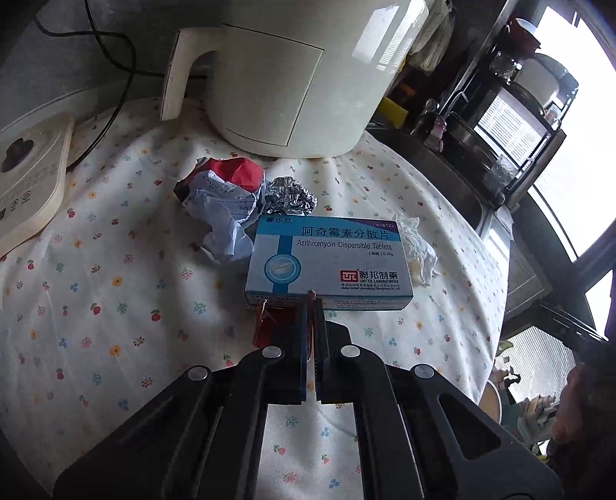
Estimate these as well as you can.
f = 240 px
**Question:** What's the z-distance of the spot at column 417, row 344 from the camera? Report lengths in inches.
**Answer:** approx. 6.9 inches

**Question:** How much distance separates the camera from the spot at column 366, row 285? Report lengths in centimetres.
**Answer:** approx. 13.7 centimetres

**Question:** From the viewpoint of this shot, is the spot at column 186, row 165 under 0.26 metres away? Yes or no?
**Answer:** yes

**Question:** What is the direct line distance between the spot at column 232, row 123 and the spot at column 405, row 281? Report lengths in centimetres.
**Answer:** approx. 21.2 centimetres

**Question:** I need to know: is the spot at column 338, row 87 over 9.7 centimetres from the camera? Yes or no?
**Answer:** yes

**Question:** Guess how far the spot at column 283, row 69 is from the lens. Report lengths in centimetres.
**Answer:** approx. 15.9 centimetres

